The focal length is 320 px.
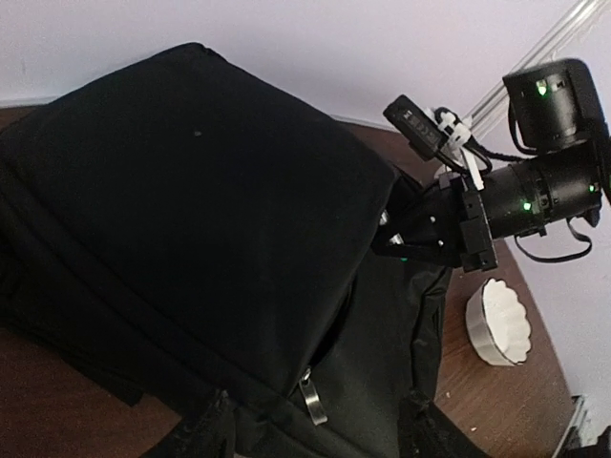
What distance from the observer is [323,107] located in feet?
1.75

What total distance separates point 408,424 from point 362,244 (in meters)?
0.15

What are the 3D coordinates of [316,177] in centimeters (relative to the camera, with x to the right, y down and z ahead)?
(0.2, -4.7, 24.4)

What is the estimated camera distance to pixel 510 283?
0.55 meters

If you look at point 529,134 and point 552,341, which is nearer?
point 529,134

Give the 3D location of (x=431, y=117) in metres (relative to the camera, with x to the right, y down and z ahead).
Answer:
(0.089, -0.091, 0.220)

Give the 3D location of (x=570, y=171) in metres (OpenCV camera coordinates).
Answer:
(0.196, -0.052, 0.187)

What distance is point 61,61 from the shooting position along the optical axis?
0.27m

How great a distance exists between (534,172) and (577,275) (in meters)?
0.54

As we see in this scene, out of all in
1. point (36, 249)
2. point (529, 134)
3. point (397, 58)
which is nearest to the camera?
point (36, 249)

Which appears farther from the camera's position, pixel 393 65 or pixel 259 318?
pixel 393 65

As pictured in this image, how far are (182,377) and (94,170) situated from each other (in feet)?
0.46

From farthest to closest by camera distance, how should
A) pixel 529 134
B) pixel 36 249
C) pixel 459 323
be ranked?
pixel 459 323 → pixel 529 134 → pixel 36 249

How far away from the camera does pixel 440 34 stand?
17.78 inches

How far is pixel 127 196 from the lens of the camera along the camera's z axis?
0.17m

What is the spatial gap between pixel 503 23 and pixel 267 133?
562 millimetres

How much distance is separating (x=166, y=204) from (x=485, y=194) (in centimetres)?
22.6

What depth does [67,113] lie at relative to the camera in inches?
7.07

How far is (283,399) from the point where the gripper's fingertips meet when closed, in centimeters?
7.6

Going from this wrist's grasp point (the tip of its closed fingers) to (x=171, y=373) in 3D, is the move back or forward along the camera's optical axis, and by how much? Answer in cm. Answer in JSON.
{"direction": "forward", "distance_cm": 5.0}

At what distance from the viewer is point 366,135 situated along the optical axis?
54.8cm

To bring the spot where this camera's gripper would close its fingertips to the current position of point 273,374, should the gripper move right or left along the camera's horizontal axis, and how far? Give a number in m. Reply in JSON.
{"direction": "left", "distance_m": 0.022}

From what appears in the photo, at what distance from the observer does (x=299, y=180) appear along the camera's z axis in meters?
0.23

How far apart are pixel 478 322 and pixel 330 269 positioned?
0.29 meters

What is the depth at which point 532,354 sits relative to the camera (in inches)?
18.79

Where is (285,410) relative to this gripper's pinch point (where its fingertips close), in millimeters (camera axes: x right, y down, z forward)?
(-16, 42, 66)

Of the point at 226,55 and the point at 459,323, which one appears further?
the point at 459,323
